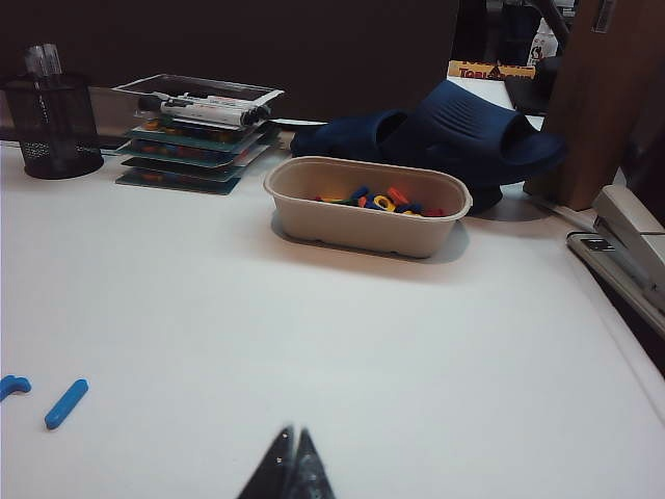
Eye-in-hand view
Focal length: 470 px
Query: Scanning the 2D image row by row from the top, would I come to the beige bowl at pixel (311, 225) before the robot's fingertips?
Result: yes
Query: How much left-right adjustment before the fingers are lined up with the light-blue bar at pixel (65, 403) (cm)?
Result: 14.5cm to the left
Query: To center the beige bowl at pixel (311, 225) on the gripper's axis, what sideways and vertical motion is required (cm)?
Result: 2.2cm to the left; 12.3cm down
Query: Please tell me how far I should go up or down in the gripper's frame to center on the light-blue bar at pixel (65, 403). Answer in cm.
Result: 13.0cm down
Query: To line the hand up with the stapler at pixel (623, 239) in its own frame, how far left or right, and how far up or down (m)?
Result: 0.244m to the right; 0.122m down
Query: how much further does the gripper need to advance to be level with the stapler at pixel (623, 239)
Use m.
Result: approximately 0.288m
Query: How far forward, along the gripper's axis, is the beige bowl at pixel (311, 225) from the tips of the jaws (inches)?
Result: approximately 12.2in
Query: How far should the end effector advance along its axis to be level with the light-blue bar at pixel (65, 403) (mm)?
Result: approximately 115mm
